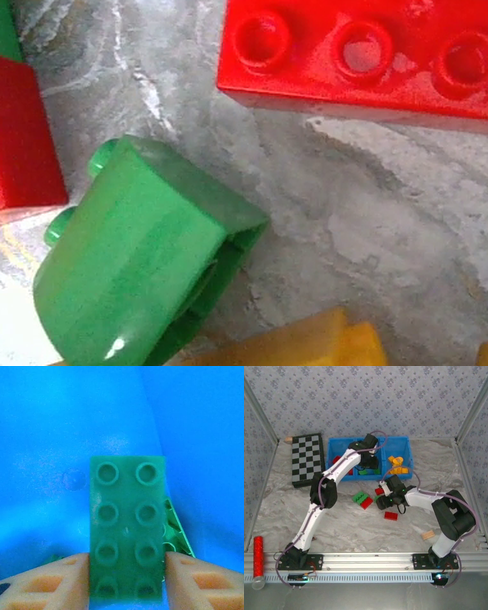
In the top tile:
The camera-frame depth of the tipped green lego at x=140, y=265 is 3.0 inches.
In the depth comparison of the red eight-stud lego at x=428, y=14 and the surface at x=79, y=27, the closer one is the red eight-stud lego at x=428, y=14.
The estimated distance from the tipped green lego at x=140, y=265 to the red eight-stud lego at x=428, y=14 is 2.3 inches.
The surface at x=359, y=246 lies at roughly 3.8 inches from the camera.
